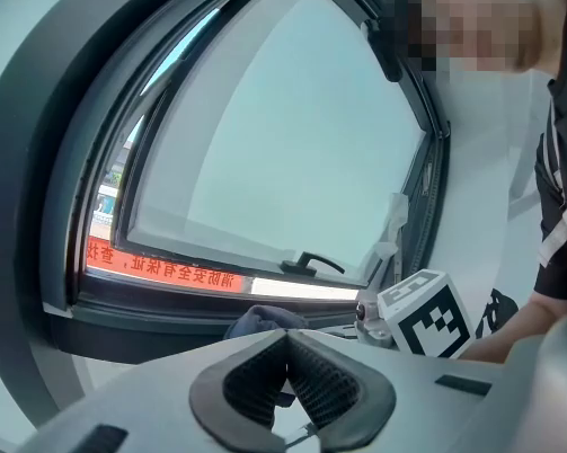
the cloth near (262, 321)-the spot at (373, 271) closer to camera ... cloth near (262, 321)
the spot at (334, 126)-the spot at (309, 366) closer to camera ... spot at (309, 366)
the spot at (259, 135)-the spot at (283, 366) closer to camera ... spot at (283, 366)
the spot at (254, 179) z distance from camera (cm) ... 34.6
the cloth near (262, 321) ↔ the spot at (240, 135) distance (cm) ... 31.6
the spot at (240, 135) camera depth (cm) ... 30.6
